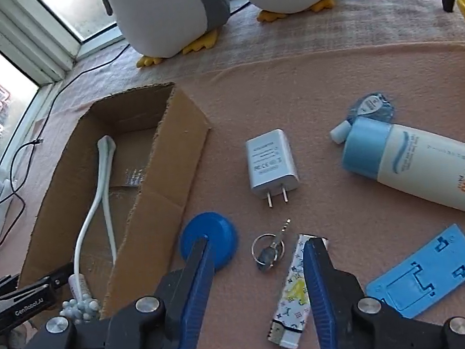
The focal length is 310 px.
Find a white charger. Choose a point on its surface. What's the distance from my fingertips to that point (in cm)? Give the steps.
Where the fingertips would meet: at (260, 253), depth ≈ 12.9 cm
White charger: at (271, 165), depth ≈ 23.8 cm
Forward = object depth - fingertip depth = 23.8 - 12.9 = 10.9 cm
Right of the fingertips ≈ 0.9 cm
Down from the fingertips ≈ -3.8 cm
Total distance = sqrt(forward^2 + right^2 + down^2) = sqrt(10.9^2 + 0.9^2 + (-3.8)^2) = 11.6 cm
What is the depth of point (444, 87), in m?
0.229
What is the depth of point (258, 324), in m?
0.205
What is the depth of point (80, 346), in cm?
6.3
